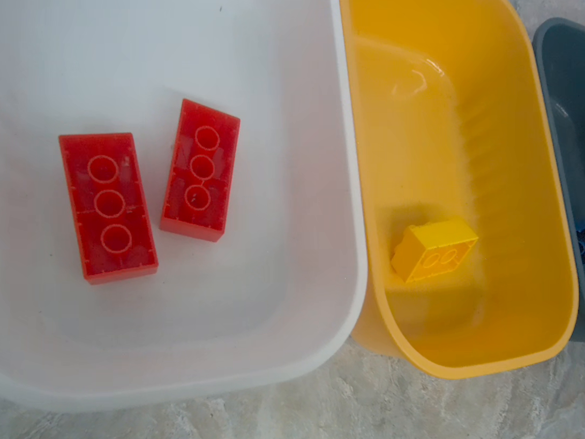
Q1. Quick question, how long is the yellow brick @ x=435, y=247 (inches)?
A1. 2.3 in.

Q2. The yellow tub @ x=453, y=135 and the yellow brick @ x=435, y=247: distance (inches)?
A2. roughly 5.0 in

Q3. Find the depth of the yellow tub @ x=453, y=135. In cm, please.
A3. Roughly 30.2 cm.

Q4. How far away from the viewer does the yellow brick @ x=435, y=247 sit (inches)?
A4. Depth: 9.0 in.

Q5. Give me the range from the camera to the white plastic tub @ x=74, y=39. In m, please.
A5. That's 0.195 m.

